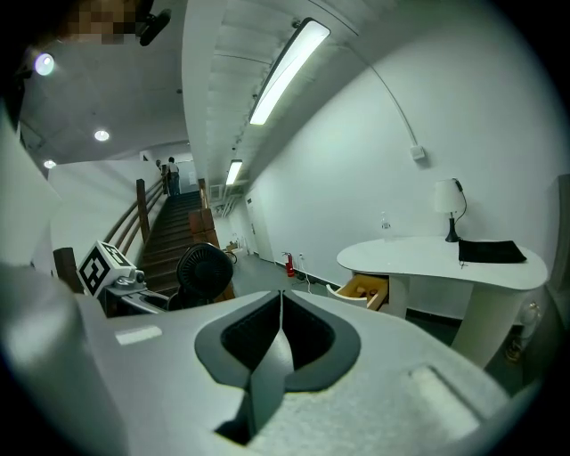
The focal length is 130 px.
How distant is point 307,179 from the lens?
5.493ft

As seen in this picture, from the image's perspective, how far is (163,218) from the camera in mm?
2924

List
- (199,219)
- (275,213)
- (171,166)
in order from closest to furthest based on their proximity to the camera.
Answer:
(199,219) < (275,213) < (171,166)

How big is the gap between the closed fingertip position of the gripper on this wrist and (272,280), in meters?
2.660

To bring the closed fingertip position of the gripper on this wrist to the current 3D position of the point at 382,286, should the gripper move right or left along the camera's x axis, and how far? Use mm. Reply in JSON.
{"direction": "right", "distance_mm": 581}

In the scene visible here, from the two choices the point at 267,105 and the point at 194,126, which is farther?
the point at 194,126

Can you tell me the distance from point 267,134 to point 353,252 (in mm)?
2313

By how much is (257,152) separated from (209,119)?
1377mm

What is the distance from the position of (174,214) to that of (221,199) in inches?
63.93

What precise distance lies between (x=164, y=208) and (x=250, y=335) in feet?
15.413

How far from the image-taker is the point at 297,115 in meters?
1.496

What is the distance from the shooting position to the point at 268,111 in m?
1.150

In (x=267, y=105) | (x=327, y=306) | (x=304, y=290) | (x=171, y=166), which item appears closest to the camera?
(x=327, y=306)

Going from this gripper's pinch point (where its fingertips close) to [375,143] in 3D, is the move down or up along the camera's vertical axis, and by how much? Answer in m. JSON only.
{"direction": "up", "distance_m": 0.713}

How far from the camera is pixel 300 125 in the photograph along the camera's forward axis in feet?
4.915

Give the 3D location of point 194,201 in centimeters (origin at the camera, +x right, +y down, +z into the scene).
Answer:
(-279.6, -76.2, 378.7)

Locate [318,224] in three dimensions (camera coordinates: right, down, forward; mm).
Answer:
(454, -12, 1712)

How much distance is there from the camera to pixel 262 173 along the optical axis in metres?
2.780

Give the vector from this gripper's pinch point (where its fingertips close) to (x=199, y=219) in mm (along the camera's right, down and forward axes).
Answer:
(-564, -96, 724)

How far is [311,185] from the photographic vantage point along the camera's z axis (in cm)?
165.1

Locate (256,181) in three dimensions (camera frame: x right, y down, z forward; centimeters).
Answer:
(-66.3, -108.8, 316.8)

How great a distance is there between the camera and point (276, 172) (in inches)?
90.12

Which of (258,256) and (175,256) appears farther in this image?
(258,256)

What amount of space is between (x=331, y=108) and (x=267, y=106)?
643 millimetres

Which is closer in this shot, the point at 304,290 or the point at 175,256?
the point at 304,290

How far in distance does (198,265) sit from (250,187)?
12.022 feet

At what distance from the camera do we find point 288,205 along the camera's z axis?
2.225 meters
